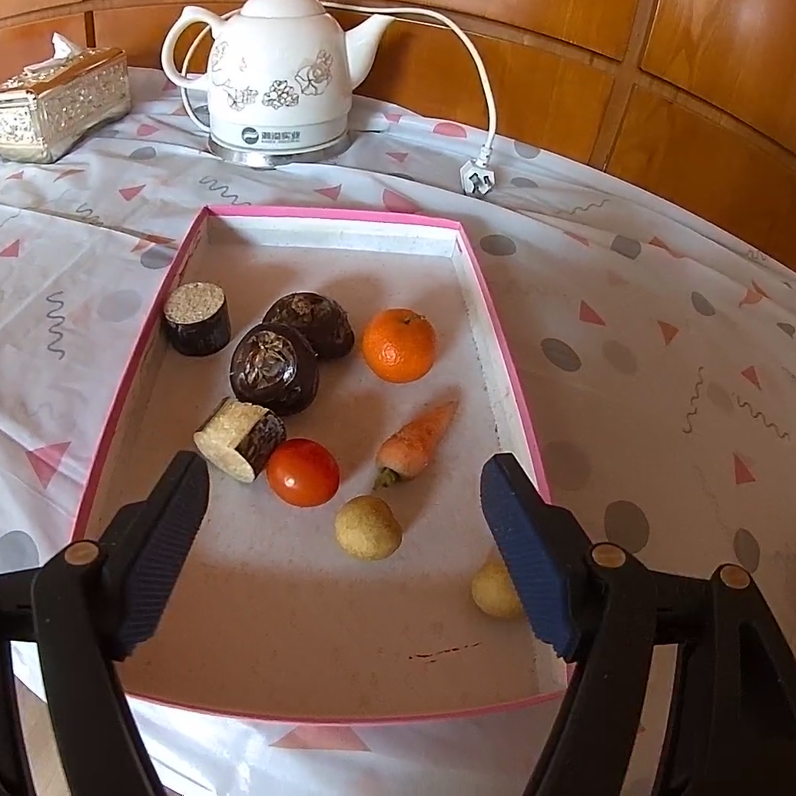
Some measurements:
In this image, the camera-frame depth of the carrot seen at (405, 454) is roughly 0.20 m.
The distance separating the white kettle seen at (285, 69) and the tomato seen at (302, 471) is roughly 0.35 m.
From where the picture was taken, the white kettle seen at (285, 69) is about 0.38 m away.
